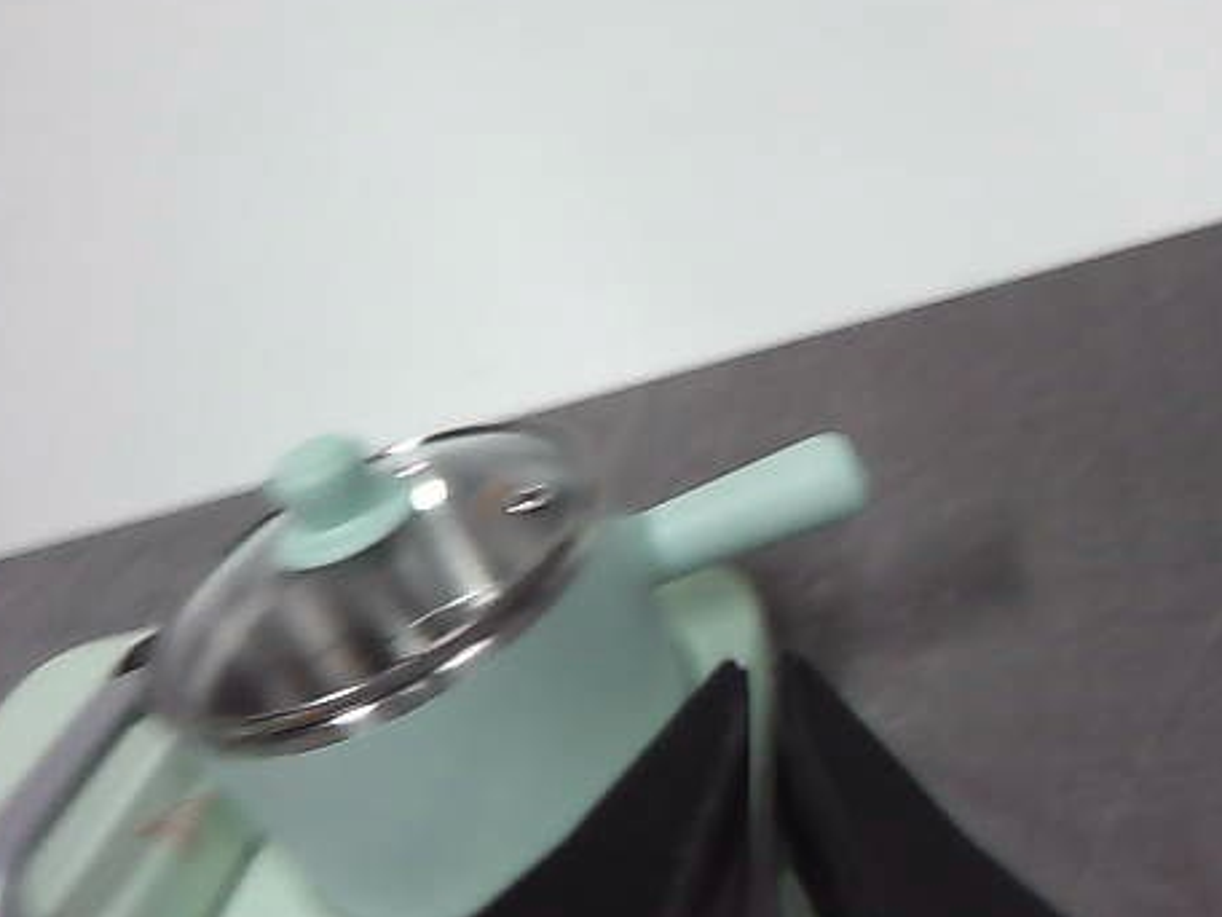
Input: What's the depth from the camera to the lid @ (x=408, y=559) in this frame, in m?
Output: 0.383
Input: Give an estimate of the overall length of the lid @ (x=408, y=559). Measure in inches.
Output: 5.9
